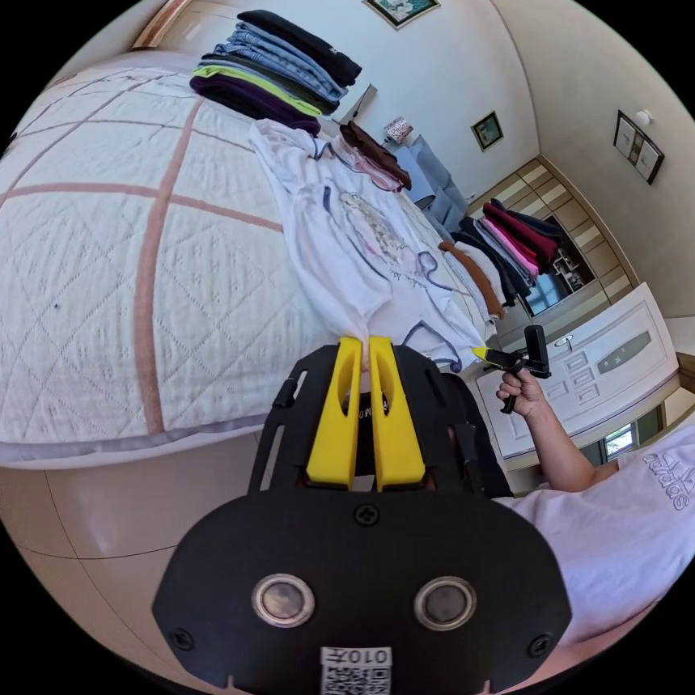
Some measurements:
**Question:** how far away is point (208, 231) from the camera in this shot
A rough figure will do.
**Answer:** Roughly 15 cm

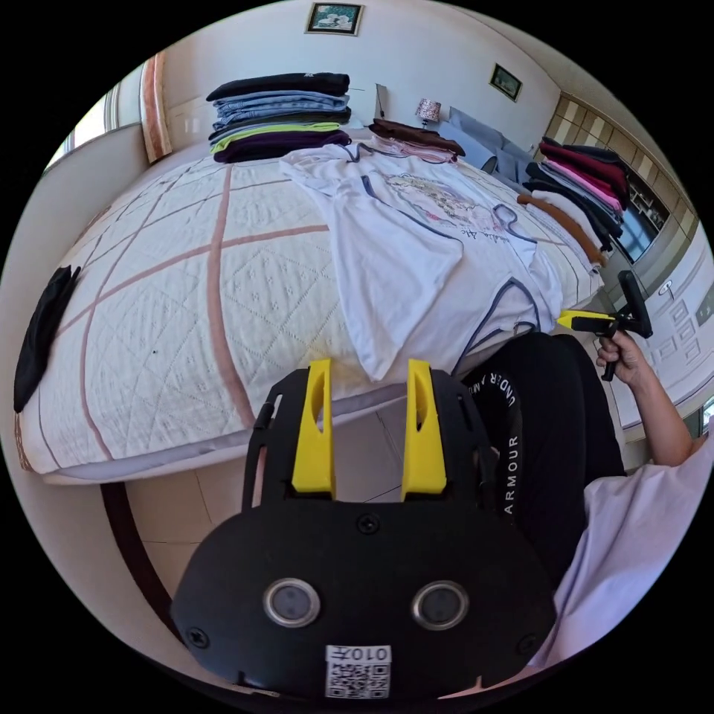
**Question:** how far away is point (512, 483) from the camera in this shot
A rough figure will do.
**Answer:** Roughly 20 cm

